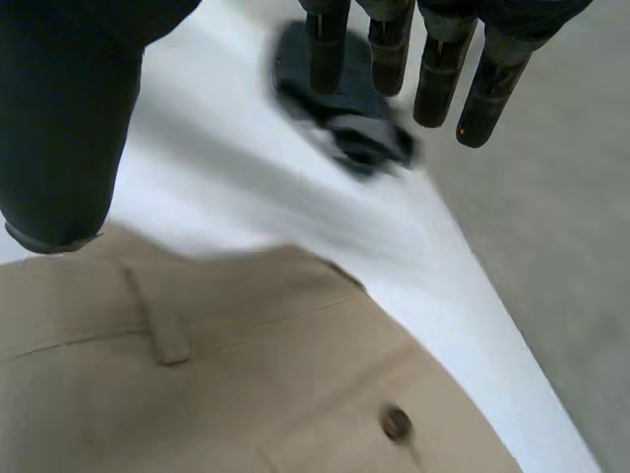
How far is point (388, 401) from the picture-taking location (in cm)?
29.6

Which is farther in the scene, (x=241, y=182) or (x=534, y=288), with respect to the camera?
(x=534, y=288)

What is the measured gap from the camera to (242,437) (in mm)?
205

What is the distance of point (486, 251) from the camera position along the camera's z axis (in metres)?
0.691

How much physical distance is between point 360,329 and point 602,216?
0.475m

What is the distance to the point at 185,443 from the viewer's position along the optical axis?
0.606ft

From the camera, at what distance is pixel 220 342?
0.232 meters

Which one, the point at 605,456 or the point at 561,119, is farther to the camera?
the point at 561,119

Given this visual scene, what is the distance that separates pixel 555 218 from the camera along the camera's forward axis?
2.035 ft

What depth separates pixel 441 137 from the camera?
32.42 inches

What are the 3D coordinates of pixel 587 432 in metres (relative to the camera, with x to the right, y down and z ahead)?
(0.378, 0.272, 0.527)

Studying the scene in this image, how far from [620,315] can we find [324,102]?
50.3cm

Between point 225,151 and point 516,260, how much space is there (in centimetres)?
52.6

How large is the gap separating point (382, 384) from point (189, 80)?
349 millimetres

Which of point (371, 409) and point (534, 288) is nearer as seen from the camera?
point (371, 409)

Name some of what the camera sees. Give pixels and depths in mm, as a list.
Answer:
- dark cloth [354,138]: 533 mm

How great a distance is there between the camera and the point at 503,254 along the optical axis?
0.668 metres

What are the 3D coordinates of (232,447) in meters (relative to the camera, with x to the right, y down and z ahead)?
(-0.040, 0.110, 0.198)
